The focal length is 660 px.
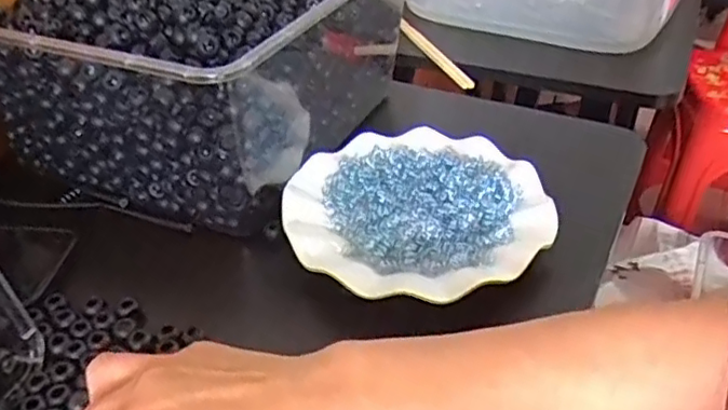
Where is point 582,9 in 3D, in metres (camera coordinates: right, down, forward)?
(0.239, -0.214, 0.725)

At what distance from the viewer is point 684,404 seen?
1.059 feet

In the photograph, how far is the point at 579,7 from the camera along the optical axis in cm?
72.4

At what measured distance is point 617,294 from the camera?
1076mm

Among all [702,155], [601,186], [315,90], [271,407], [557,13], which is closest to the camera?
[271,407]

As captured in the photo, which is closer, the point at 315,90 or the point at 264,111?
the point at 264,111

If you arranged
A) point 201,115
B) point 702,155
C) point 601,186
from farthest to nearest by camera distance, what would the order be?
1. point 702,155
2. point 601,186
3. point 201,115

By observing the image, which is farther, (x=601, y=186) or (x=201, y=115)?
(x=601, y=186)

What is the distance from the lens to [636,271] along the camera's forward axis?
1059mm

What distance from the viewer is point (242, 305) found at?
52.2 centimetres

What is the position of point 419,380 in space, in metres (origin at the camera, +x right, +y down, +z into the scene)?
(0.025, 0.078, 0.294)

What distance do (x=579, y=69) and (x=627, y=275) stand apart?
47.1cm

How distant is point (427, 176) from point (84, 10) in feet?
0.91

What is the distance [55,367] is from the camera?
1.255 feet

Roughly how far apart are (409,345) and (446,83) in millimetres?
402

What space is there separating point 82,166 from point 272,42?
8.38 inches

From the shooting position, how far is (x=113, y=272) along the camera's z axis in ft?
2.00

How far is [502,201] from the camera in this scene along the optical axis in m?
0.47

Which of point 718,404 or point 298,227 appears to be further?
point 298,227

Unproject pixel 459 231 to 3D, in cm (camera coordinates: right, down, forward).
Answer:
(6.5, 1.8, 45.3)

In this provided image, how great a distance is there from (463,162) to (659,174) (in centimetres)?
122.4

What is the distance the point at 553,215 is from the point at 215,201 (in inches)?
9.15

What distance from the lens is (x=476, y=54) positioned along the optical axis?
78.0cm
